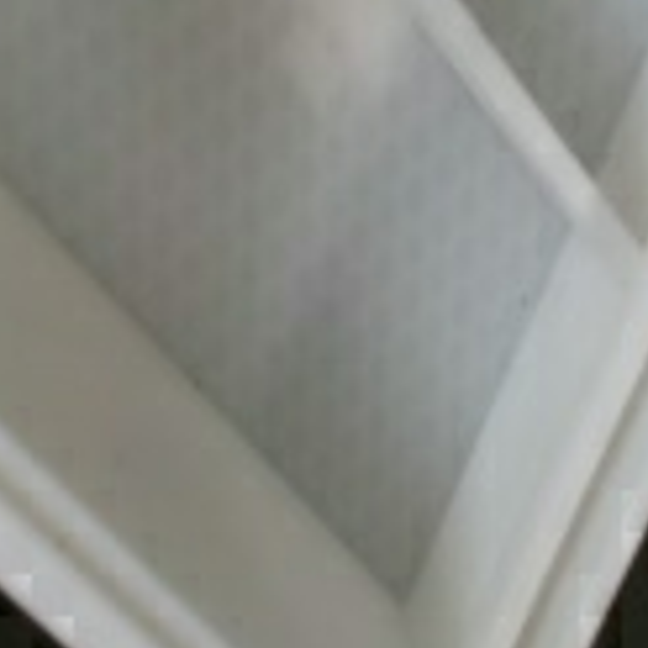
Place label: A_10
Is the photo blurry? Yes, it is.
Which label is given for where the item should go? The item should go to A_10.
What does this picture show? A blurry close-up of the corner of an empty white tray-like container with a grey patterned base and a raised divider.
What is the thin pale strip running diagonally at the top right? A white divider
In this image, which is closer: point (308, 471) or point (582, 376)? Point (582, 376)
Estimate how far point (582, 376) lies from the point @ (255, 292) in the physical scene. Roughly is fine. 69 millimeters
